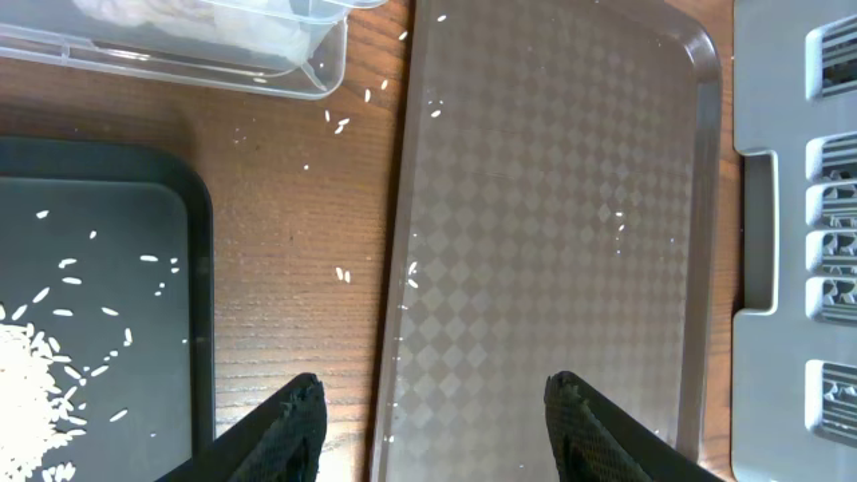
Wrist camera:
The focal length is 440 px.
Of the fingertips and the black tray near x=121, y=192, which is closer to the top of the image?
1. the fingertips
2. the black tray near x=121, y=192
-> 2
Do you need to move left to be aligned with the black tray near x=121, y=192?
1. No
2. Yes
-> 2
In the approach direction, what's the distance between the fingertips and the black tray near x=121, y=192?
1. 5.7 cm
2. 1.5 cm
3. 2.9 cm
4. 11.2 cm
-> 4
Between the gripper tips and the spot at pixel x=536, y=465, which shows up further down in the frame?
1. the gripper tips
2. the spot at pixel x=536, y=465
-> 2
